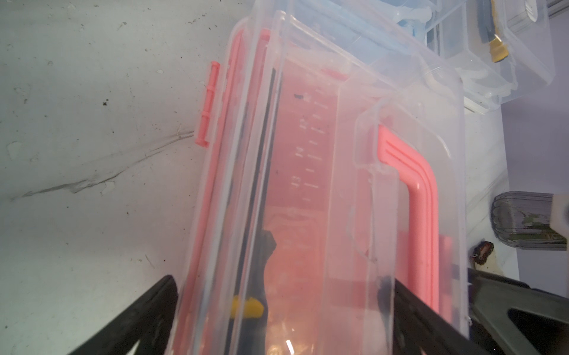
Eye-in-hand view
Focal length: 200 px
(1) Moving forward 4.6 cm along where it's aimed, does the hand stay short of the handle @ (396, 154)? Answer yes or no.
Solution: no
(2) How far do I need to slide sideways to line up with the handle @ (396, 154)?
Solution: right 5.9 cm
